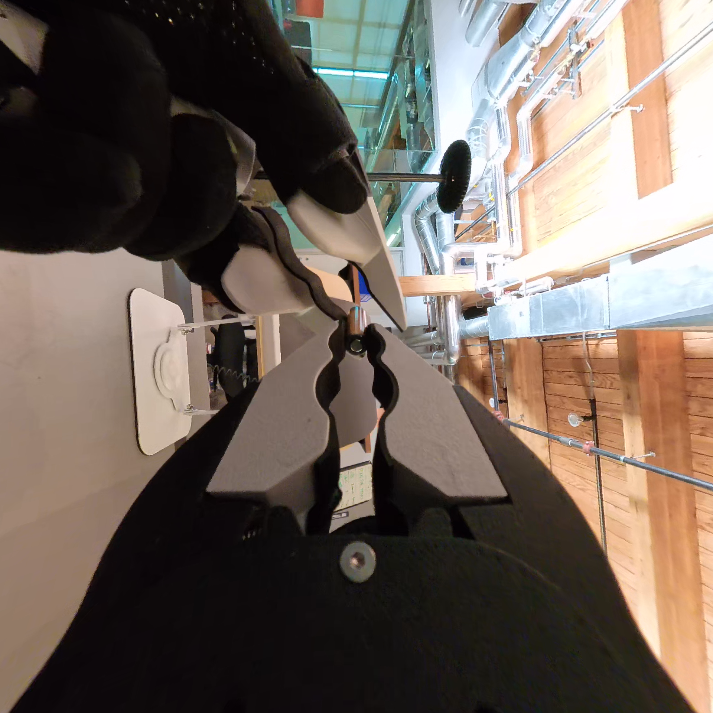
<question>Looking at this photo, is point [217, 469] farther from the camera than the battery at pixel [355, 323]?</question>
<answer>No.</answer>
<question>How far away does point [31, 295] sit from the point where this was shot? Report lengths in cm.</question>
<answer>Maybe 24.8 cm.</answer>
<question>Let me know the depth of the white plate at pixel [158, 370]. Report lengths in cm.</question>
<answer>I'd estimate 42.9 cm.</answer>
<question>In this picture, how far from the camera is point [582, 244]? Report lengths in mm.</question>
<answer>2103 mm.</answer>
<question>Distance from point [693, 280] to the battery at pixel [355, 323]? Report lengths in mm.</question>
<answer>~1864 mm</answer>
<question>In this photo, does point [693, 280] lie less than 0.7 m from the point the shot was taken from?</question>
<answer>No.</answer>
